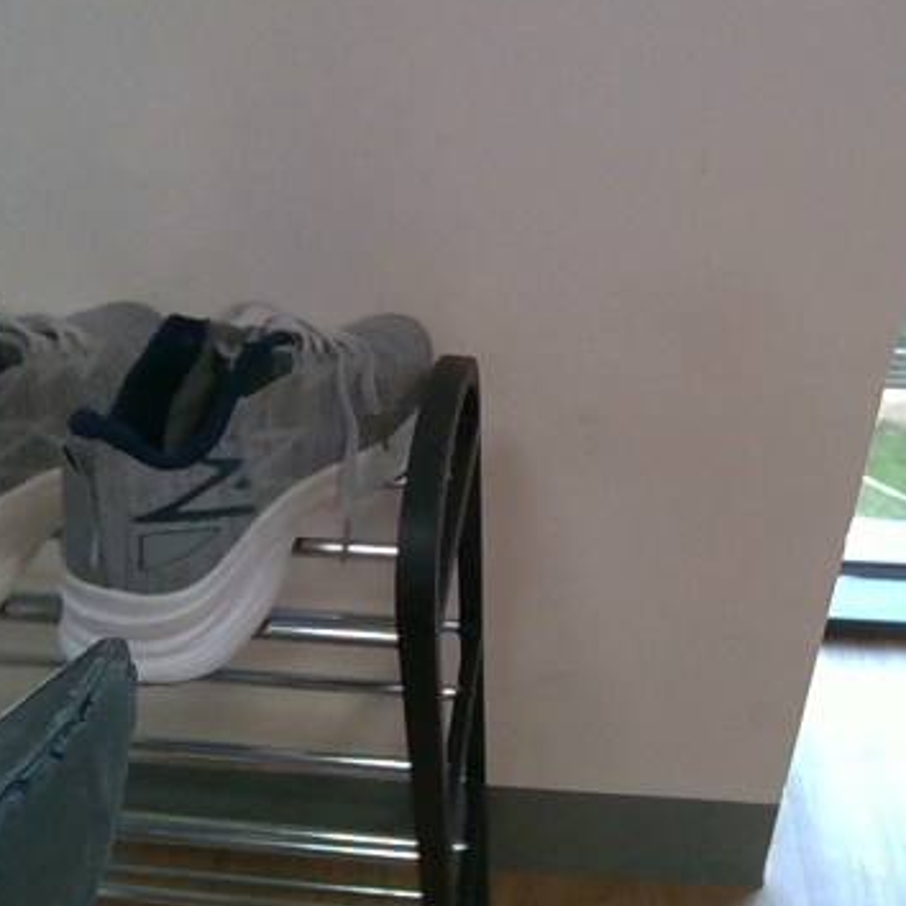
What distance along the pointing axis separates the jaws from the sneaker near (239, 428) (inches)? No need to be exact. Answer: About 11 in, forward only.
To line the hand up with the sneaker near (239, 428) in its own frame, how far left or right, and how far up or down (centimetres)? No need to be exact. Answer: You'd move 11 cm left and 13 cm down.
